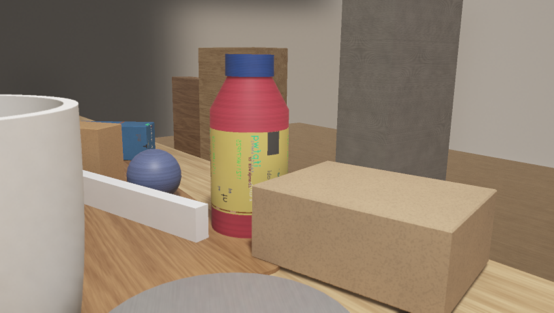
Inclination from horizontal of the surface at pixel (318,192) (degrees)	0°
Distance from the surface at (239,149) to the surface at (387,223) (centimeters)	10.3 centimeters
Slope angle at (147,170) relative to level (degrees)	65°
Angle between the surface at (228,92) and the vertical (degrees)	29°
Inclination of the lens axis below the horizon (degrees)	12°
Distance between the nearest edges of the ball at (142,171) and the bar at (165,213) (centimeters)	0.7 centimeters
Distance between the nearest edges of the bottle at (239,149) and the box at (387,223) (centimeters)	1.0 centimeters
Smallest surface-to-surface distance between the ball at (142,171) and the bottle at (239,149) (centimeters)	4.2 centimeters
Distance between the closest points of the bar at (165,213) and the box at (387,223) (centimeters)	3.9 centimeters
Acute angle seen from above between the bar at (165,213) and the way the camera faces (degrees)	54°
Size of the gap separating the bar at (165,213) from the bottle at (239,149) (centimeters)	0.9 centimeters
